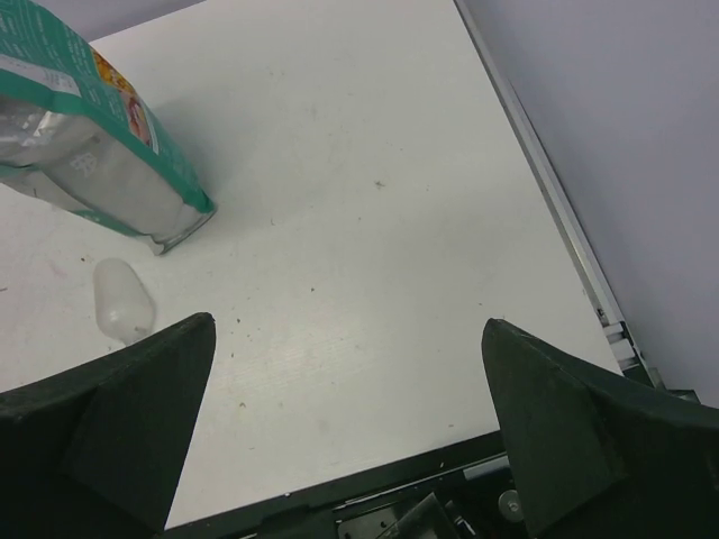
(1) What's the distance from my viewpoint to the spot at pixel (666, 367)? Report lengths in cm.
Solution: about 49 cm
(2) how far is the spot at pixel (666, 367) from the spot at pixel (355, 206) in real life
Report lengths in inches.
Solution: about 16 in
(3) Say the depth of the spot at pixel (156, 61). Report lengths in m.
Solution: about 0.64 m
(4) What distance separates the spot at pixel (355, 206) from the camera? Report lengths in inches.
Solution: about 22 in
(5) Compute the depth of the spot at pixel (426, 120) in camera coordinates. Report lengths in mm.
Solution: about 572 mm
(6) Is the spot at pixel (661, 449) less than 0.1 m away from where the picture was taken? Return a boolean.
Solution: true
